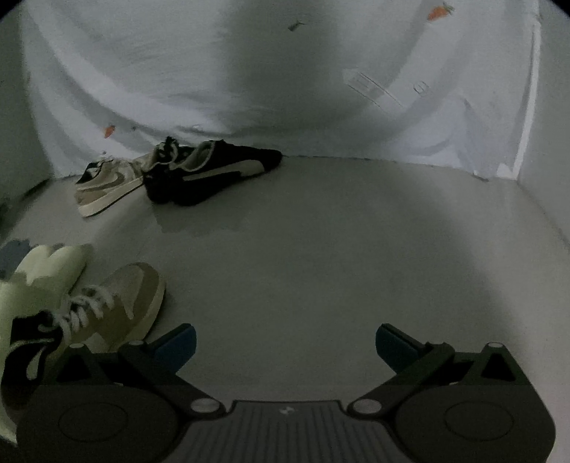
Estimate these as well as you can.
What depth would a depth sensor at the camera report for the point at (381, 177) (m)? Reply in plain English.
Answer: Its depth is about 0.529 m.
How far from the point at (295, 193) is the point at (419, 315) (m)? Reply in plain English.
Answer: It comes to 0.300 m.
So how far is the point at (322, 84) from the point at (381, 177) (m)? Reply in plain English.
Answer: Around 0.237 m, point to point.
